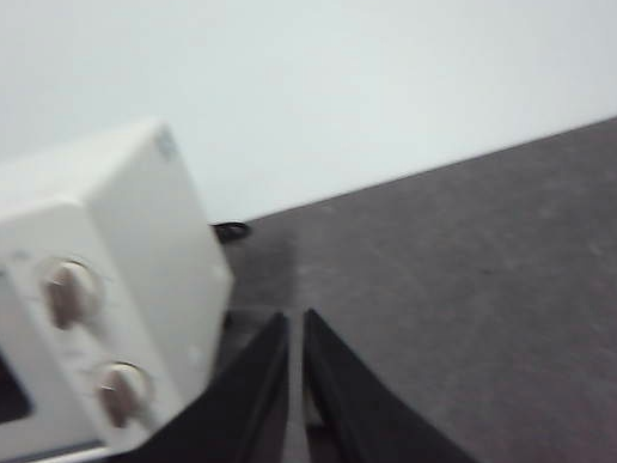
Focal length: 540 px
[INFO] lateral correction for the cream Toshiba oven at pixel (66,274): left 13.0 cm
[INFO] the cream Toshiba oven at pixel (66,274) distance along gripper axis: 17.0 cm
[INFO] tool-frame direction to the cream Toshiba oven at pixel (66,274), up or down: down
